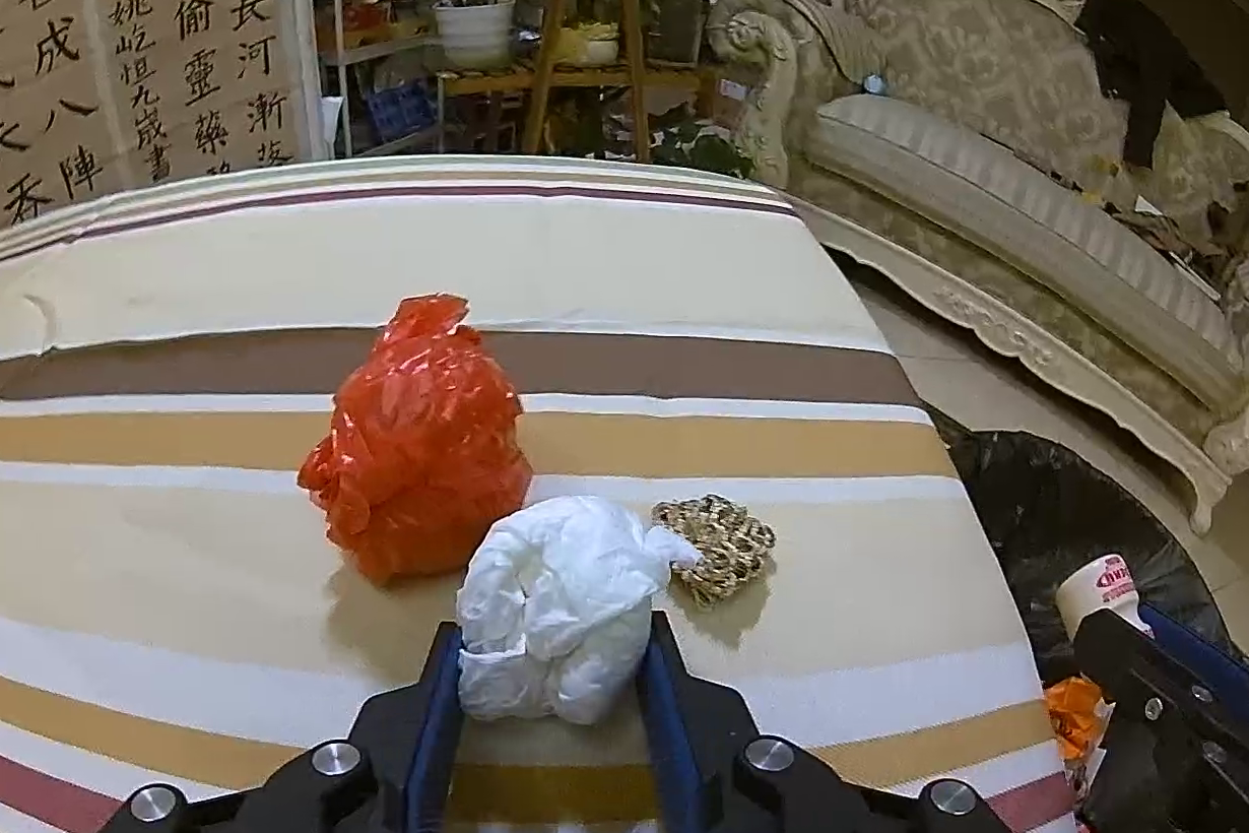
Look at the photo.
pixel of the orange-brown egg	No orange-brown egg in this image.
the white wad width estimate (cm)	3.5
